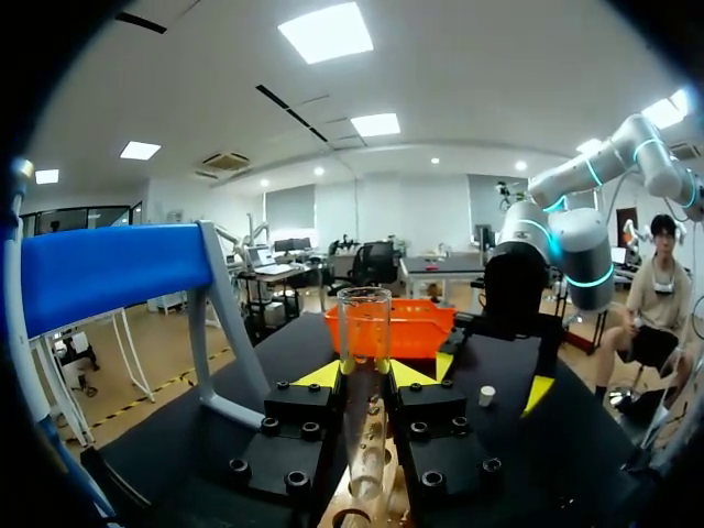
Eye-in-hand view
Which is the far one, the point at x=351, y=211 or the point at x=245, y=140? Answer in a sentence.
Between the point at x=245, y=140 and the point at x=351, y=211, the one that lies farther from the camera is the point at x=351, y=211.
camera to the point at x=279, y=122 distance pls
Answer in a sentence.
Along the camera's viewing axis, the point at x=279, y=122 is 2.42 m out.
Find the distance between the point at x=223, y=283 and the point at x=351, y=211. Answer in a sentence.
The vector from the point at x=223, y=283 to the point at x=351, y=211 has a length of 5.35 m.
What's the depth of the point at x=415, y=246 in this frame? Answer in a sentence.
Relative to the camera, the point at x=415, y=246 sits at a depth of 5.14 m.
